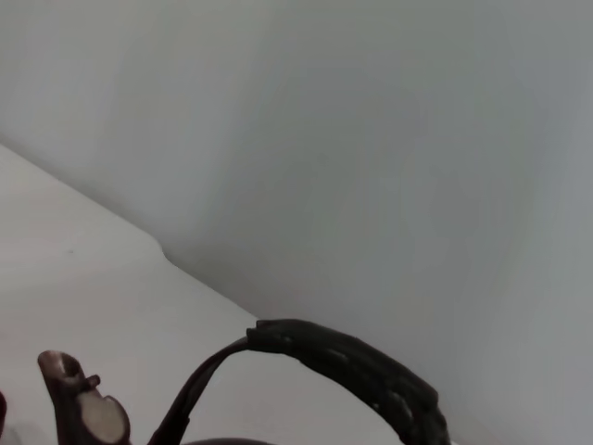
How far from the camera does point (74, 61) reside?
667 mm

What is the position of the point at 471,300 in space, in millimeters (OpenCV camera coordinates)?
(131, 60, 440)

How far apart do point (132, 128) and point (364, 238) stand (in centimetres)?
30.5

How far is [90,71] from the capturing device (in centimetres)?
65.4

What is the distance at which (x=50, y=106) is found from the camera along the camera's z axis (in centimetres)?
70.1

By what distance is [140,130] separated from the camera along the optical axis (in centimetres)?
62.0

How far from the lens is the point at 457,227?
44.0 cm

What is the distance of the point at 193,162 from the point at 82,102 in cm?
18.7

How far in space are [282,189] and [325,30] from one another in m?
0.146

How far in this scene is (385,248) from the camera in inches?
18.69

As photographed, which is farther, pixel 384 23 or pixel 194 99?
pixel 194 99

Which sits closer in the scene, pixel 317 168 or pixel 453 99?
pixel 453 99

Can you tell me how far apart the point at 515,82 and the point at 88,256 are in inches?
15.43

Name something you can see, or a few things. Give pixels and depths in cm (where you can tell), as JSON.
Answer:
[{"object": "handle", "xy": [357, 367], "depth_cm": 15.7}, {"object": "spout", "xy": [79, 399]}]

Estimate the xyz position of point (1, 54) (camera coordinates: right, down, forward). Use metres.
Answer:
(-0.397, -0.224, 0.745)

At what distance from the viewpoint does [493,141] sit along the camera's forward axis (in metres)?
0.418

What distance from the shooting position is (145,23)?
599mm

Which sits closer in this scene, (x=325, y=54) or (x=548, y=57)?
(x=548, y=57)
